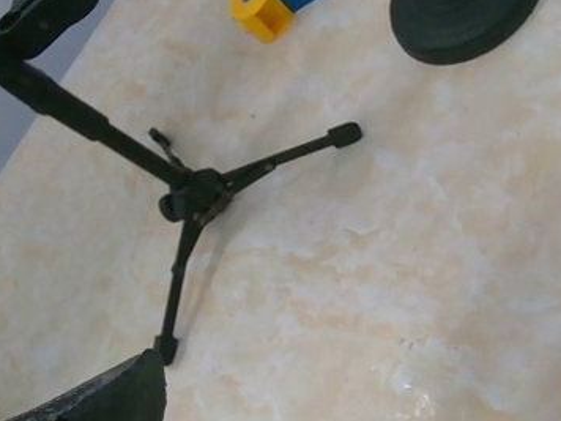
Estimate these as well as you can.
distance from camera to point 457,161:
0.42 m
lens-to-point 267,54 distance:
0.58 m
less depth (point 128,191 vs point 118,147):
point 118,147
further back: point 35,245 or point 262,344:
point 35,245
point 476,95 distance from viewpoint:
0.43 m
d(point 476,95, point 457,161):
0.05 m
